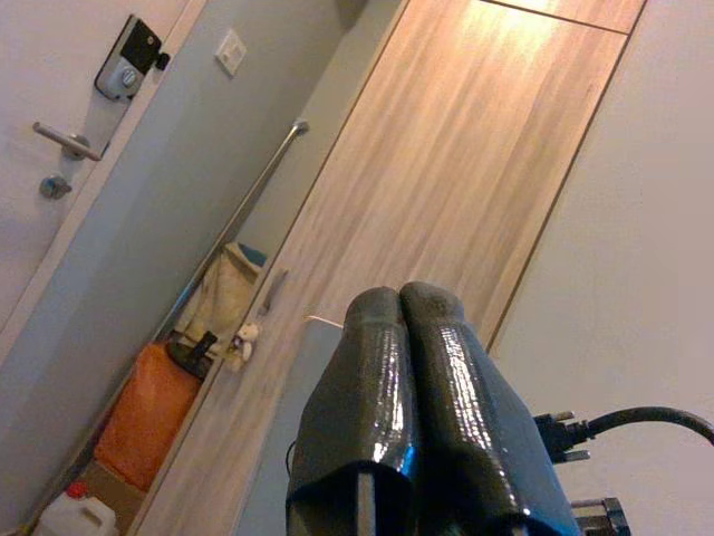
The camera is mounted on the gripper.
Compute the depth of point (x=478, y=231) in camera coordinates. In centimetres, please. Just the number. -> 85.9
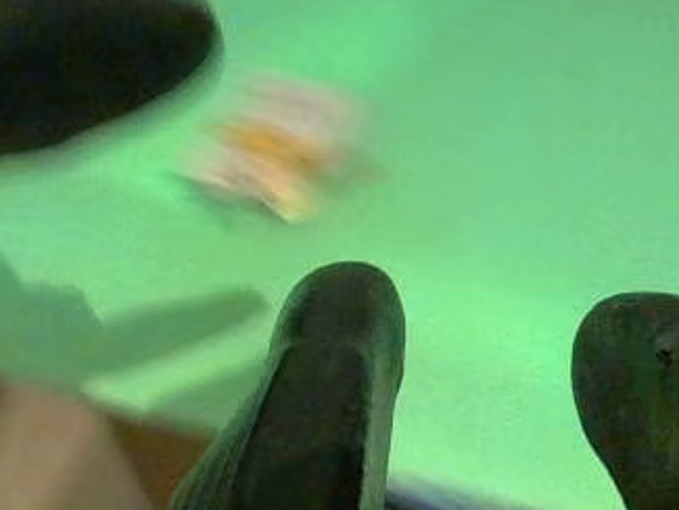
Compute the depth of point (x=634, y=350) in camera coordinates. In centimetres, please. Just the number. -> 8.3
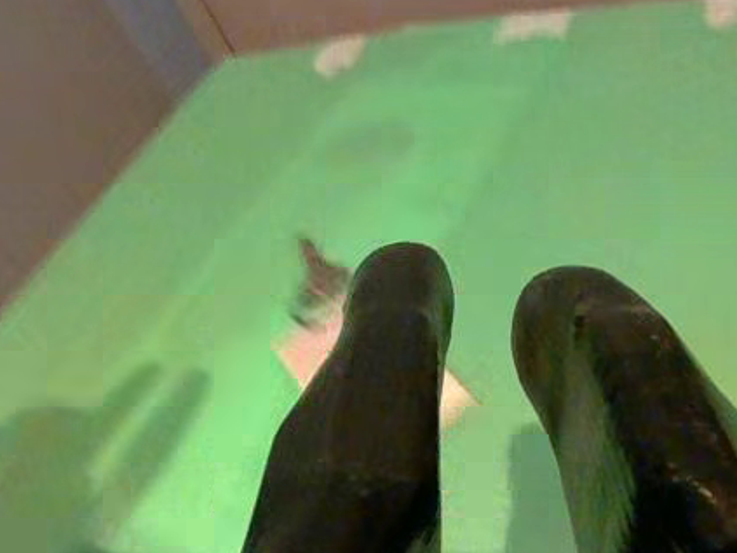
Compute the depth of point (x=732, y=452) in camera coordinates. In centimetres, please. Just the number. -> 6.0
